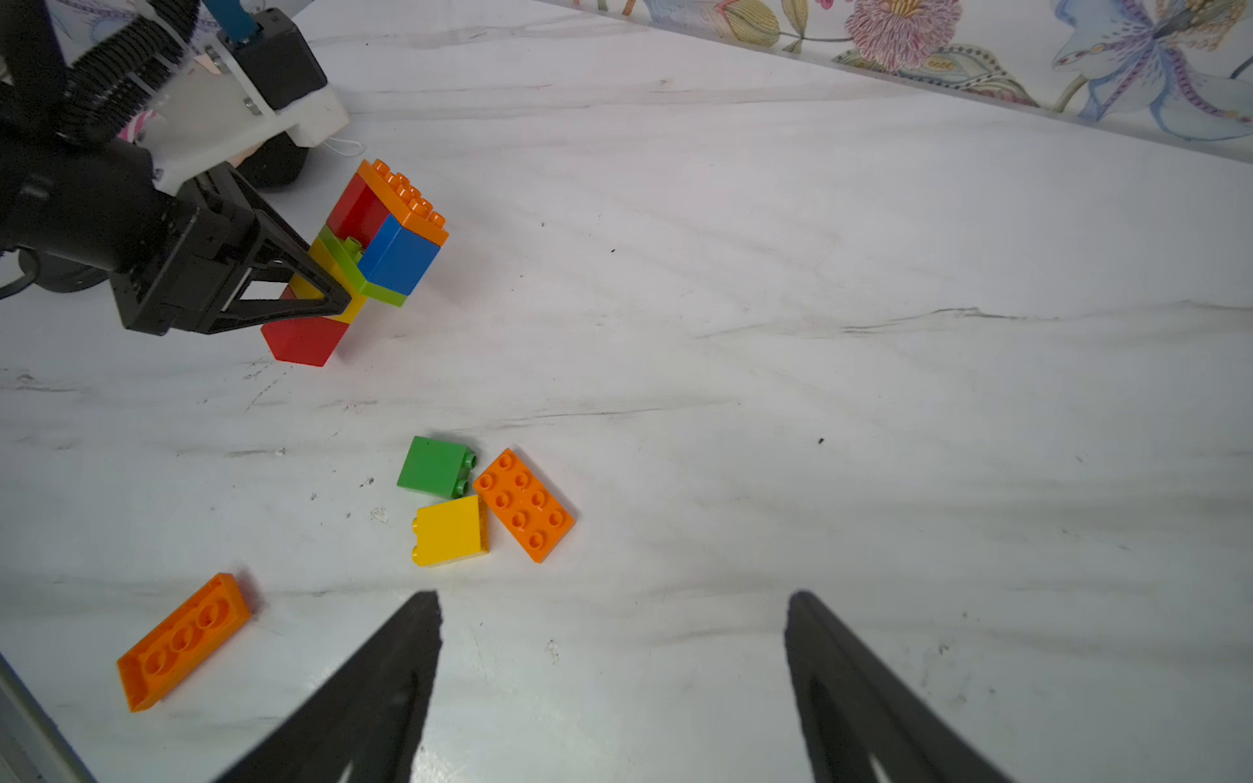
Q: Looking at the green brick located at (437, 463), how wide is it?
1) 1.7 in 2) 3.2 in 3) 0.9 in
A: 1
Q: Looking at the yellow brick located at (450, 526), how wide is it?
1) 3.3 in 2) 6.7 in 3) 0.8 in 4) 1.7 in
A: 4
